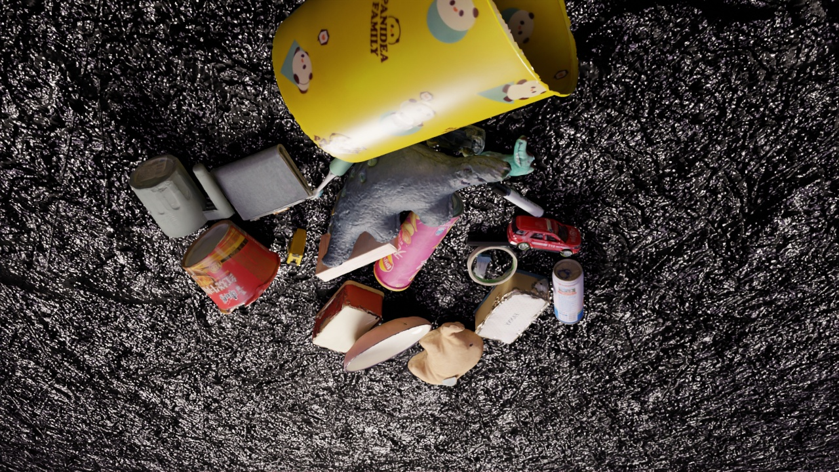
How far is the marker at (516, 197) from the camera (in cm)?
91.6
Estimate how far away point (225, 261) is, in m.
0.96
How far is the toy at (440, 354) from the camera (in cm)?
122.9
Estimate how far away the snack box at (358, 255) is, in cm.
98.6
